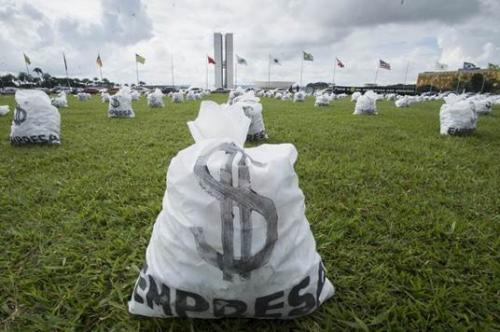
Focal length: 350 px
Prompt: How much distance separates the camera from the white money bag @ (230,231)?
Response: around 937 mm

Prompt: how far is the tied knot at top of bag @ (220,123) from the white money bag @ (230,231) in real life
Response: around 396 mm

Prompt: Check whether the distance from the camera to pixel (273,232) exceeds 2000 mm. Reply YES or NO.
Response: NO

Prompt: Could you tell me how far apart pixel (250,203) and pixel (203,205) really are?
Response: around 130 mm

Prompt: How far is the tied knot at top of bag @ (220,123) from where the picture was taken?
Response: around 1165 mm

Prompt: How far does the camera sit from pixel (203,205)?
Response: around 953 mm

